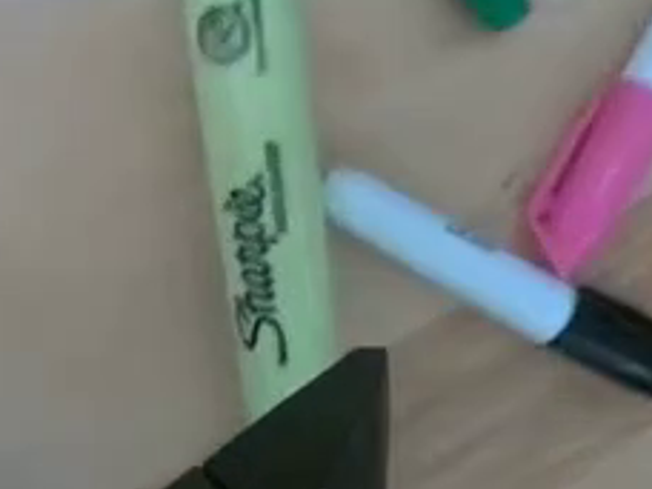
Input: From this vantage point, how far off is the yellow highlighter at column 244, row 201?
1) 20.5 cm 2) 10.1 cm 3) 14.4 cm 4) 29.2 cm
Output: 3)
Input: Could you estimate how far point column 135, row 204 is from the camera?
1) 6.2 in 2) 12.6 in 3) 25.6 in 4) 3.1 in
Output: 1)
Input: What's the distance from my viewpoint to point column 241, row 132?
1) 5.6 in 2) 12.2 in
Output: 1)
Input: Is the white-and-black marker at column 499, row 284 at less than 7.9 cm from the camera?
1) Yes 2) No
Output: 2)
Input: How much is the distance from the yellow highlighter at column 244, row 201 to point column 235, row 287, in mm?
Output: 14 mm
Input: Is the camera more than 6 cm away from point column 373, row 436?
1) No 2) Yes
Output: 2)
